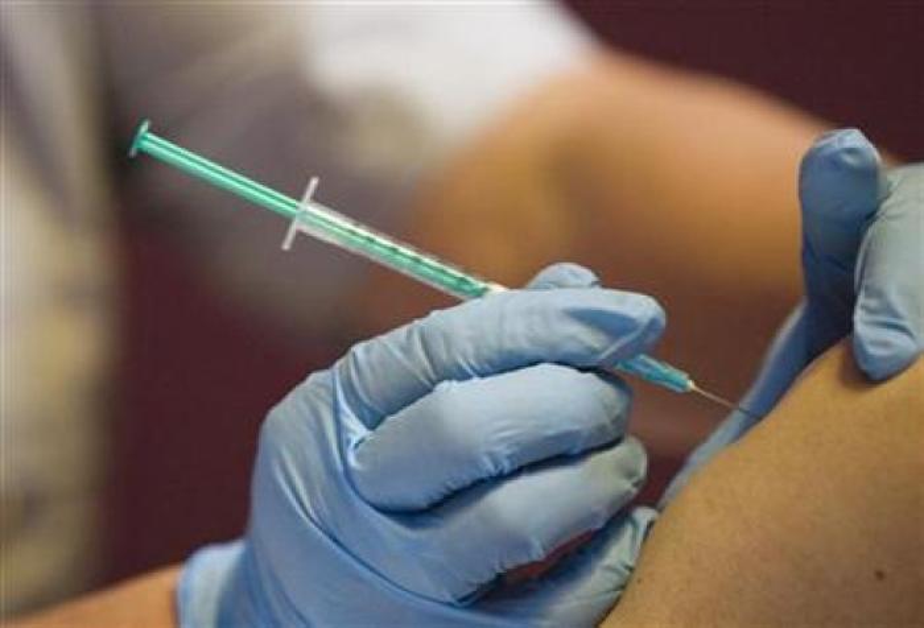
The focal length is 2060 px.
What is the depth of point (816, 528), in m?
0.411
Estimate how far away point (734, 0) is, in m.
0.698
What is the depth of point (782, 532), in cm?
41.4
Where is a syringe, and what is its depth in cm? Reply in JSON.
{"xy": [371, 247], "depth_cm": 48.3}
